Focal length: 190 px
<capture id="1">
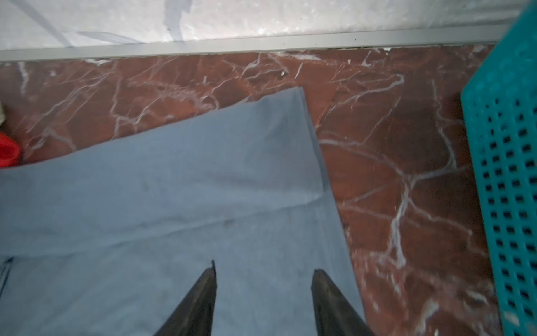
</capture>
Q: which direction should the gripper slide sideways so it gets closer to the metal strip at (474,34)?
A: right
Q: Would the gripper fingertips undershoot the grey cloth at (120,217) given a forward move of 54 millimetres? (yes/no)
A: yes
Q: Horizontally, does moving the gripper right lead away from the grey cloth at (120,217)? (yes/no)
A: yes
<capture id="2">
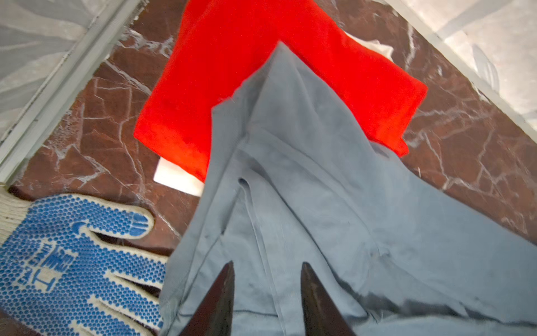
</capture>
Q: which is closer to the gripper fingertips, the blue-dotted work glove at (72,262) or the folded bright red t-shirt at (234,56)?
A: the folded bright red t-shirt
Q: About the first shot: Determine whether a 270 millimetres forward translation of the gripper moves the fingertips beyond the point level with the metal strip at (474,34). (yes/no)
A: yes
